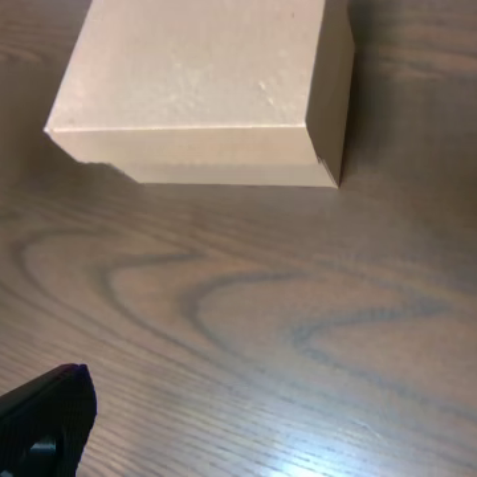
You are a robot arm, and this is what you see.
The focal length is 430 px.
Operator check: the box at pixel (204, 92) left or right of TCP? Should be left.
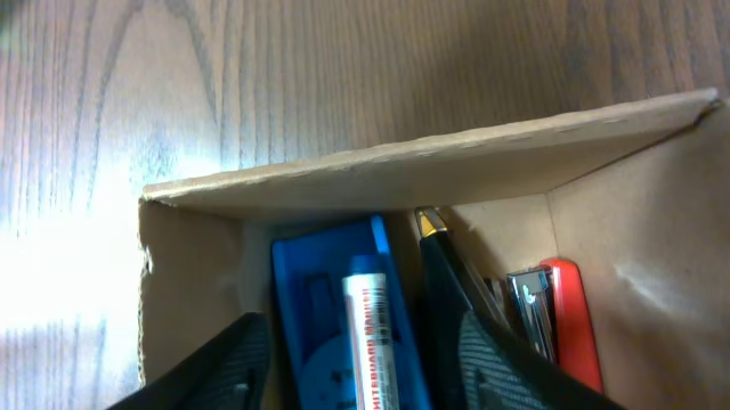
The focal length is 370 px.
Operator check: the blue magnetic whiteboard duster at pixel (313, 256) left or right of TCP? Should be left.
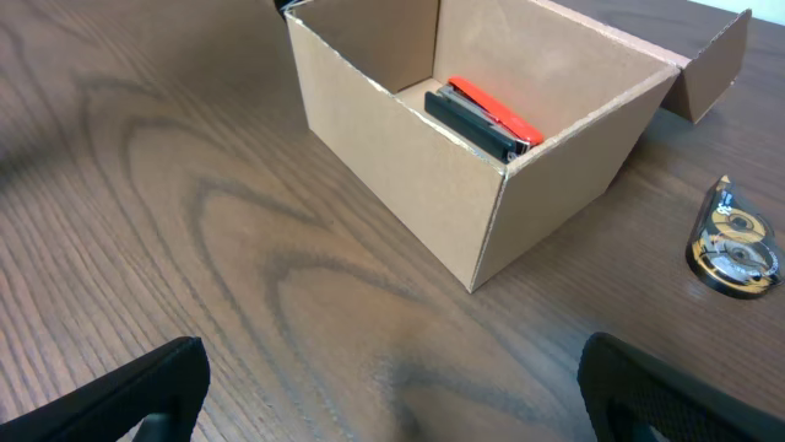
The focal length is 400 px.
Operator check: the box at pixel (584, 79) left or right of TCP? Should be right.
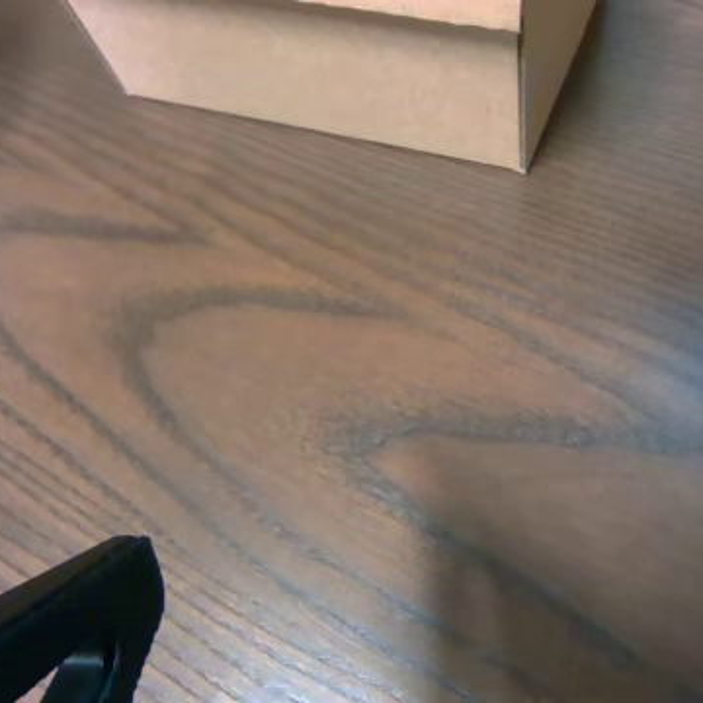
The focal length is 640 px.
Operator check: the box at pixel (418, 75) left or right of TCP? Should be left.
